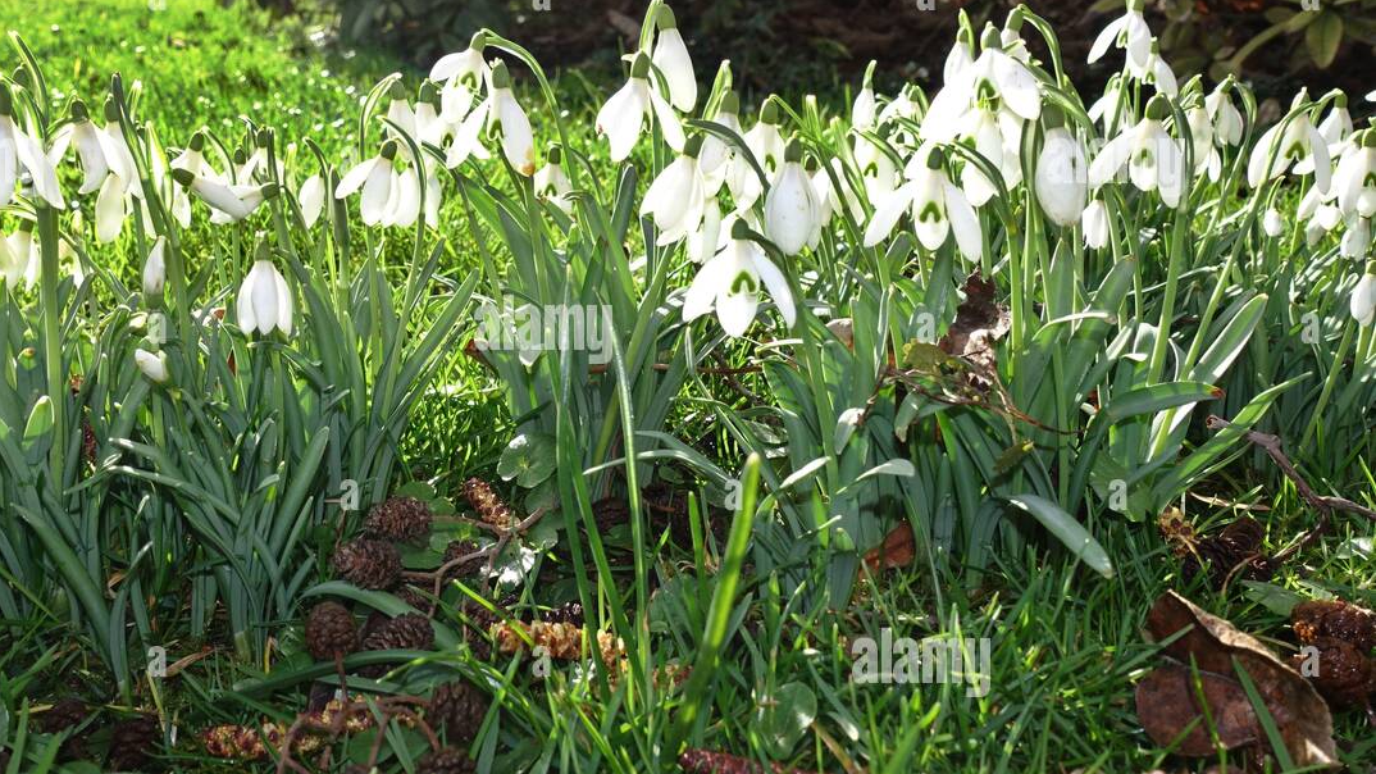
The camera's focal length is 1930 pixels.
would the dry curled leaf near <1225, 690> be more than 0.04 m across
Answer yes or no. no
